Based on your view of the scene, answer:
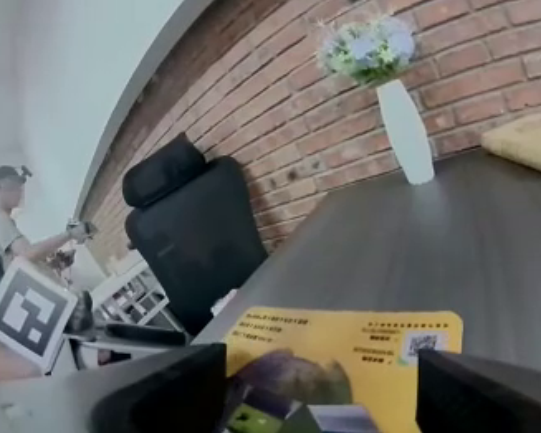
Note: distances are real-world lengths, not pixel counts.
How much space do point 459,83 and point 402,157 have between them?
229 millimetres

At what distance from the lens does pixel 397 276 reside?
9.87 inches

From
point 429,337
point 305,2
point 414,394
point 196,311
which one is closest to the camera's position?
point 414,394

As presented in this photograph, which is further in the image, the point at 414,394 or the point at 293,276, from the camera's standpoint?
the point at 293,276

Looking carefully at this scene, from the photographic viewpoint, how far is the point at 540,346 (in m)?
0.09

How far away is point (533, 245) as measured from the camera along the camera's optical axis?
0.531 ft

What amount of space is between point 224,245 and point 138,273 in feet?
2.77

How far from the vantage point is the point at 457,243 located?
23.8 centimetres

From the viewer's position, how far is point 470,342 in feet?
0.44

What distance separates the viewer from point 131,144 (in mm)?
1283

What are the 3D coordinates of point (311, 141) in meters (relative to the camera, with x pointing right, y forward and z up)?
(0.115, 0.699, 0.219)

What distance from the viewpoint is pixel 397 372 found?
0.500 feet

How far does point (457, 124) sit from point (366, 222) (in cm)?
34.0

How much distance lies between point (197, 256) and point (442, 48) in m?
0.96

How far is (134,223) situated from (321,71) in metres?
0.84

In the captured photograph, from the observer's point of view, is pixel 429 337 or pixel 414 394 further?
pixel 429 337

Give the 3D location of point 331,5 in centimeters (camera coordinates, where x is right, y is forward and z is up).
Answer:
(12.4, 49.4, 51.4)

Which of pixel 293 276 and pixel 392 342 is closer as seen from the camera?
pixel 392 342

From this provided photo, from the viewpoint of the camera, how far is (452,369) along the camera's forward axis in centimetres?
5.0

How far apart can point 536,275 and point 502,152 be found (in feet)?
1.07

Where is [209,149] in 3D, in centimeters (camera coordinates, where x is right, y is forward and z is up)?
(-23.8, 96.0, 25.6)

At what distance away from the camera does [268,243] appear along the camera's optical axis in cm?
102.3

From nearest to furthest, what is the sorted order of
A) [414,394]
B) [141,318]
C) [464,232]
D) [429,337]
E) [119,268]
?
[414,394], [429,337], [464,232], [141,318], [119,268]
